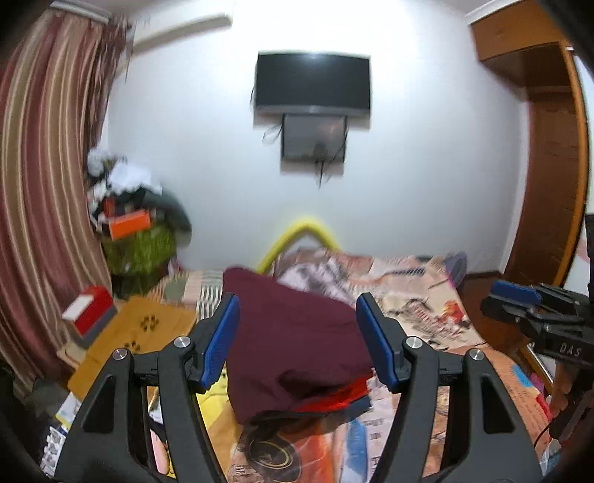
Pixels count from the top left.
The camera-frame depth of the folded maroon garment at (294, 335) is 34 centimetres.
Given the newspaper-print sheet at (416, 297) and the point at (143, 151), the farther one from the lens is the point at (143, 151).
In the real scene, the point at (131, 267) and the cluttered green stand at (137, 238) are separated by 23 centimetres, point to point.
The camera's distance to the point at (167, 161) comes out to 137 centimetres.
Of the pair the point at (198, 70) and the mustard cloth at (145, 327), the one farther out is the point at (198, 70).
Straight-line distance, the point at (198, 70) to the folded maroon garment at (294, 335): 168 centimetres.
